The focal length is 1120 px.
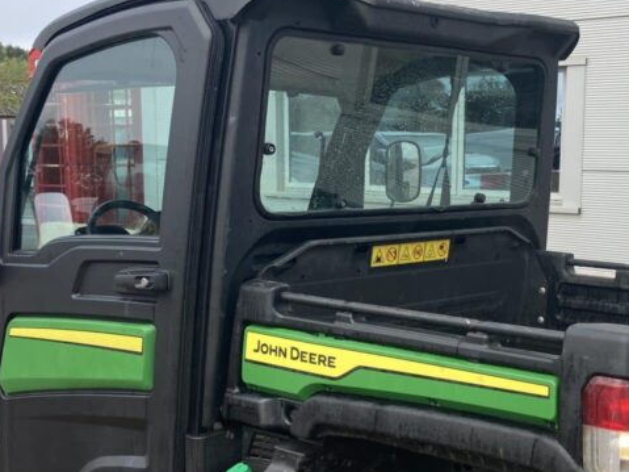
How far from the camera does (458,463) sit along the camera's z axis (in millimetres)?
3099

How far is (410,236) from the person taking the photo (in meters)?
3.91

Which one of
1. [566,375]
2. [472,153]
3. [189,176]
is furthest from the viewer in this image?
[472,153]

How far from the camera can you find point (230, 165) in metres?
3.43

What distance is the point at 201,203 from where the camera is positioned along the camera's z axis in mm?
3466

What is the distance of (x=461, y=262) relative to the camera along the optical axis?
411cm

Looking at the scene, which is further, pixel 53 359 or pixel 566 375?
pixel 53 359

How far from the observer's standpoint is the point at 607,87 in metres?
8.77

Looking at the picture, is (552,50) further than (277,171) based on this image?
Yes

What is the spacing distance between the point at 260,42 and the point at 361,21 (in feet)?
1.21

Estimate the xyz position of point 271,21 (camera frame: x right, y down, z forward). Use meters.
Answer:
(-0.13, -0.64, 3.43)

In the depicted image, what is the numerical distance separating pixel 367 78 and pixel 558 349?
3.90 feet

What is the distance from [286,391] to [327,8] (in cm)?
118

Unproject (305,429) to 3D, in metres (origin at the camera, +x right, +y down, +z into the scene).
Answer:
(-0.03, 0.56, 3.21)

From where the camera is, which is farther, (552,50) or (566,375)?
(552,50)

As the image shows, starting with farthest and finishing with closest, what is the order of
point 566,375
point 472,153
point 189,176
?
point 472,153, point 189,176, point 566,375

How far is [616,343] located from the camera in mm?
2520

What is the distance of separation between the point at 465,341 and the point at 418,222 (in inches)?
44.1

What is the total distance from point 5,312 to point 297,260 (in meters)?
1.23

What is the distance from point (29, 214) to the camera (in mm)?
4114

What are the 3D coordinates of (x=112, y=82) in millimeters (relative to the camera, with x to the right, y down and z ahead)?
(-672, -509, 3844)

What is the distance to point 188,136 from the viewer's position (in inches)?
137

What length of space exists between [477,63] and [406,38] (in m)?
0.40
